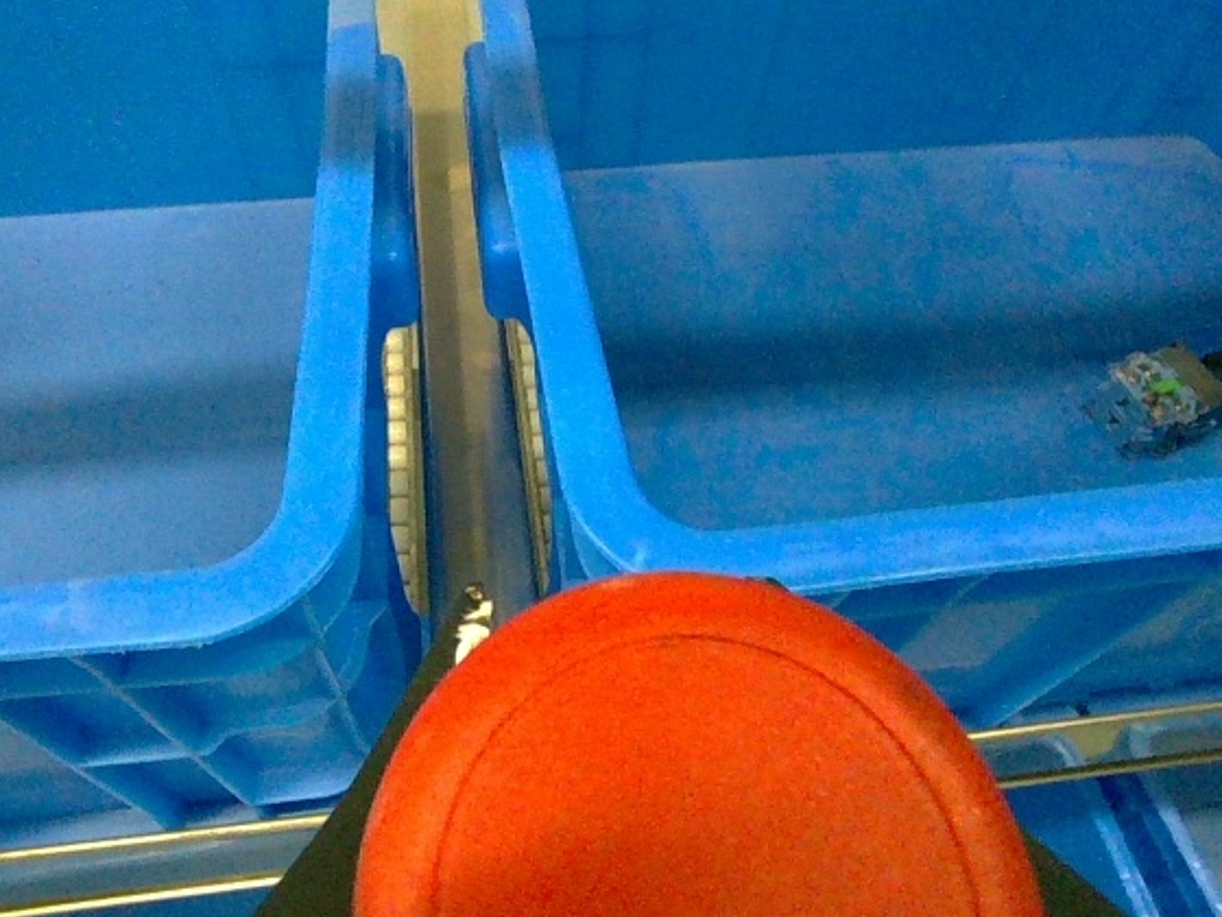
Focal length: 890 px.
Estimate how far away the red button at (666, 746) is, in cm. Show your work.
True span ≈ 4.2 cm
Edge pixels: (396, 746), (974, 746)
Span in the image = 974 - 396 = 578 px
Distance = focal length * true span / span in the image = 890 * 4.2 / 578 = 6.5 cm
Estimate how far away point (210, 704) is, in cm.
19.7
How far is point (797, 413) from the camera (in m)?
0.386
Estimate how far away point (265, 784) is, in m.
0.249
